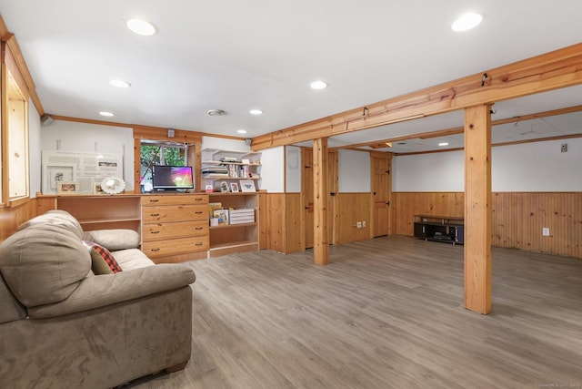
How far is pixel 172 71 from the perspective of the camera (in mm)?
2479

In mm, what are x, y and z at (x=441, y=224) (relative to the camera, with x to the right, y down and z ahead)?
(3385, 675, 6281)

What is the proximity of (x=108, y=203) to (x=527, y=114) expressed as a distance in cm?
592

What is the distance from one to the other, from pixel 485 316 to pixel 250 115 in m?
3.53

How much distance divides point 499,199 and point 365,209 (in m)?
2.68

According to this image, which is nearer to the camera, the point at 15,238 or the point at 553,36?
the point at 15,238

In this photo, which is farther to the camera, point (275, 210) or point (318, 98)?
point (275, 210)

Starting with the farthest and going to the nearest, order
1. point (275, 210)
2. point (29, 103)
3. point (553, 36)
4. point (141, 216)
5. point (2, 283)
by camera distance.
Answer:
point (275, 210) → point (141, 216) → point (29, 103) → point (553, 36) → point (2, 283)

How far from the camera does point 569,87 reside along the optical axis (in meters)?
2.38

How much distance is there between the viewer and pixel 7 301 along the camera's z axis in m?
1.34

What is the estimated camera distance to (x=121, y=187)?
4.24 meters

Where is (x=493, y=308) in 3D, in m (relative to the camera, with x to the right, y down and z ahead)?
(1.99, 1.12, 2.75)

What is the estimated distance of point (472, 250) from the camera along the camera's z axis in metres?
2.68

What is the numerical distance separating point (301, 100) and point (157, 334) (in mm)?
2668

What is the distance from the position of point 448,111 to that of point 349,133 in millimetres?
1547

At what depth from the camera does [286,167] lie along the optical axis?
521cm

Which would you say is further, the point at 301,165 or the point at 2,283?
the point at 301,165

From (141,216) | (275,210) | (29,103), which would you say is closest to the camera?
(29,103)

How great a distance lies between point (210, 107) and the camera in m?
3.60

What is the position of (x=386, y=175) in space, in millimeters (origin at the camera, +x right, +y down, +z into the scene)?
(2470, -496, 7258)

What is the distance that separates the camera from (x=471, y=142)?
267 cm

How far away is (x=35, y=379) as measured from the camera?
139 cm

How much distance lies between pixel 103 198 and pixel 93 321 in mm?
3395
